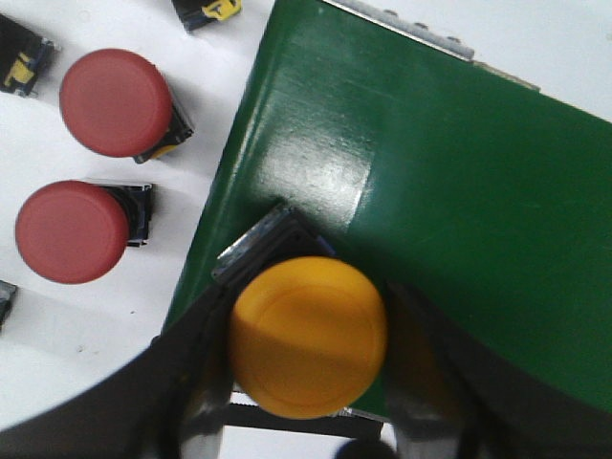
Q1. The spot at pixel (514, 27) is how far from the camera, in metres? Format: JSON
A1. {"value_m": 0.258}

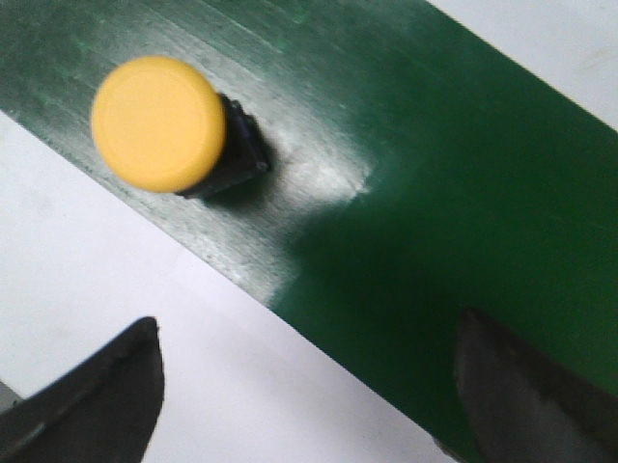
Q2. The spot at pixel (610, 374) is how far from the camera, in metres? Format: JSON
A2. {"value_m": 0.200}

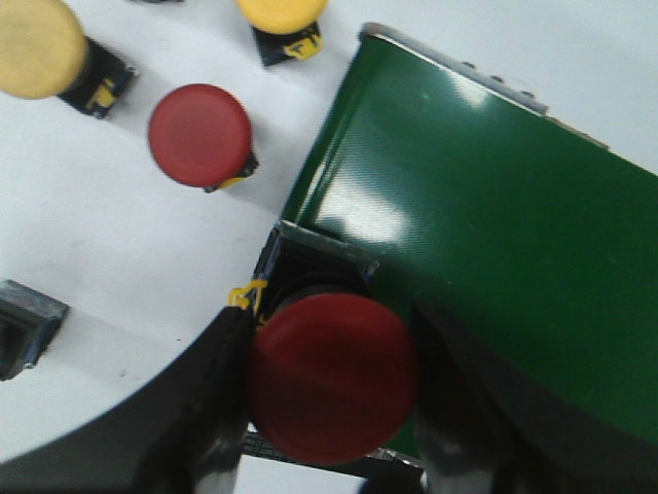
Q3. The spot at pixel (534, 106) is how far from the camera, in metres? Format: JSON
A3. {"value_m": 0.204}

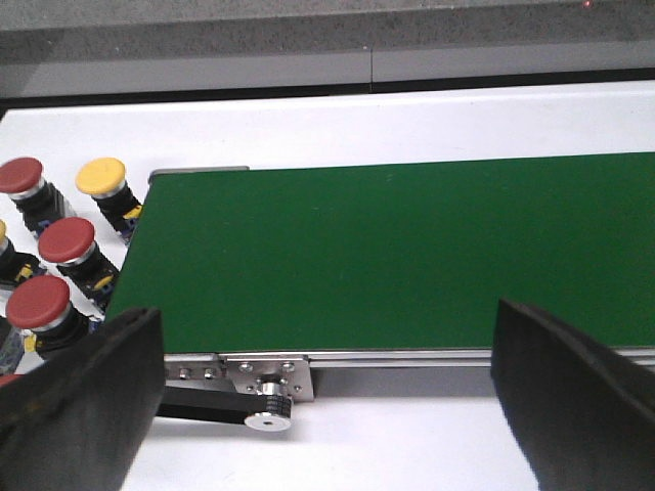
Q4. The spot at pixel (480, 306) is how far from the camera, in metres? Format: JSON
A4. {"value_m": 0.298}

